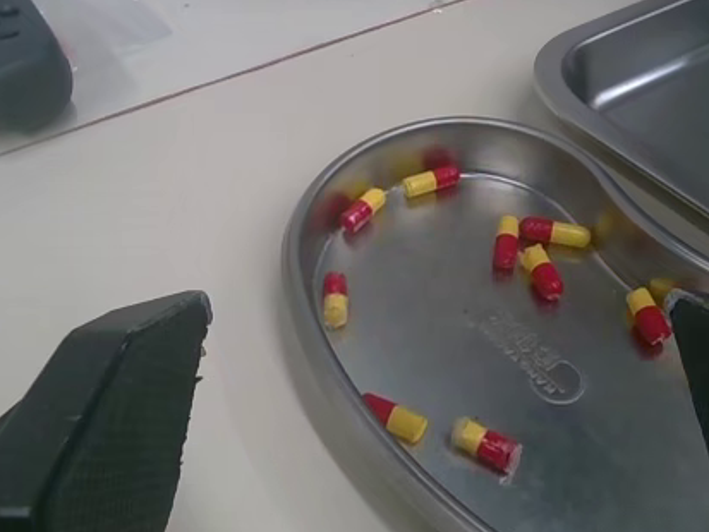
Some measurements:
Would you say point <273, 235> sits under 15 cm away from the camera? Reply YES or NO.
NO
is point <0, 148> closer than 20 cm to the camera
Reply YES or NO.
NO
Between the red-yellow capsules at <538, 234> and point <486, 69>, which is further from where the shot was taken?
Point <486, 69>
